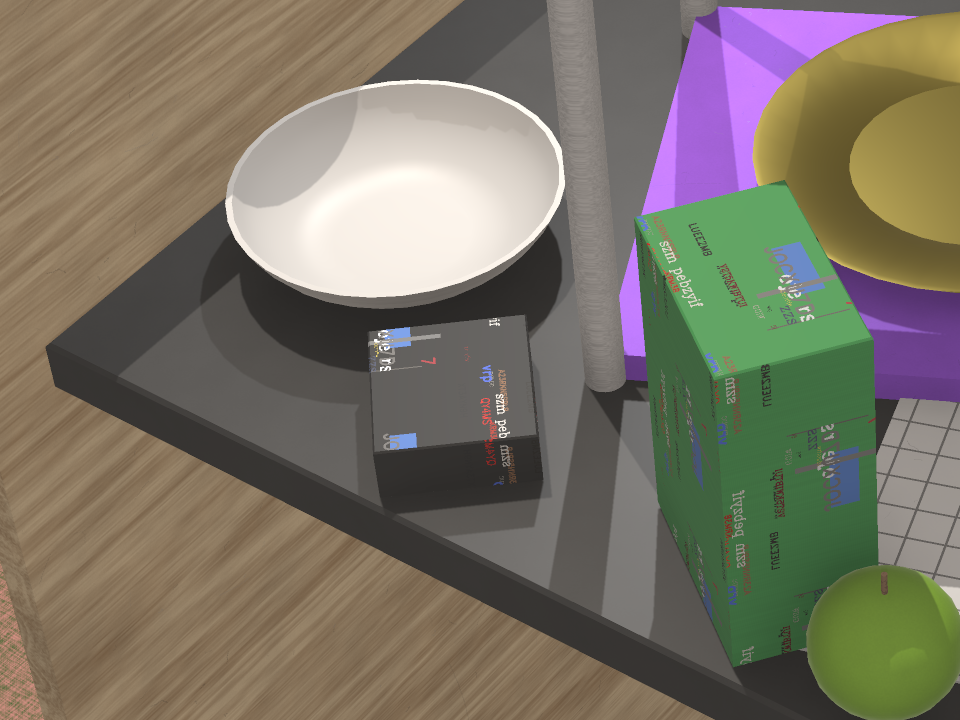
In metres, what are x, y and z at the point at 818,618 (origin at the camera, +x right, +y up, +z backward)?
(0.130, -0.099, -1.268)

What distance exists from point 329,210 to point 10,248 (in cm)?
15.0

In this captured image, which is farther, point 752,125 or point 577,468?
point 752,125

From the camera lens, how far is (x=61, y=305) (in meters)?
1.576

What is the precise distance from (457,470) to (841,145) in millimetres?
260

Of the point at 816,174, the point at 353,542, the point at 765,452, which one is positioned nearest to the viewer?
the point at 765,452

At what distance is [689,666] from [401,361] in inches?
7.95

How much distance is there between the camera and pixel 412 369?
142.5 cm

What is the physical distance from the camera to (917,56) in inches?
61.33

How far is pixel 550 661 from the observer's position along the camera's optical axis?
2106 mm

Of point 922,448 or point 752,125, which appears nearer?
point 922,448

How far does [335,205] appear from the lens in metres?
1.551

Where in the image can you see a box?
[757, 412]

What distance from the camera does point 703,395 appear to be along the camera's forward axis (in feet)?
4.054

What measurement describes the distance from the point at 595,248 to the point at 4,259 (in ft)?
0.998

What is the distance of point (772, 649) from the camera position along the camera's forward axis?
4.305ft

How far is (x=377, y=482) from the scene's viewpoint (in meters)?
1.400

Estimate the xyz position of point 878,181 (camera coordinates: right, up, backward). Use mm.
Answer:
(182, 81, -1502)
